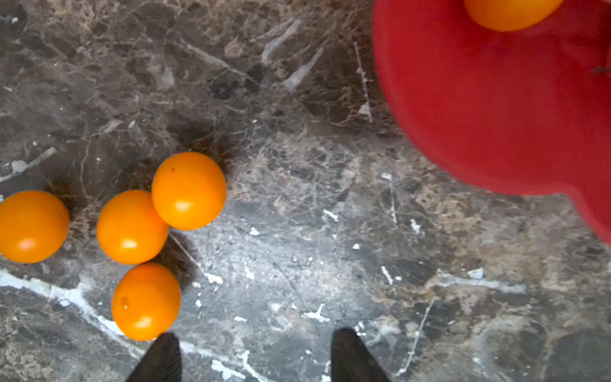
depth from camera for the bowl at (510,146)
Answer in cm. Approximately 12.8 centimetres
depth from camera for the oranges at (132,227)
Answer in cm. Approximately 14.9 centimetres
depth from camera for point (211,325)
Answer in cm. Approximately 19.4 centimetres
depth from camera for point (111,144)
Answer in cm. Approximately 16.3 centimetres
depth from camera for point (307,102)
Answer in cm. Approximately 16.1 centimetres
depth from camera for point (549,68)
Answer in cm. Approximately 15.3 centimetres
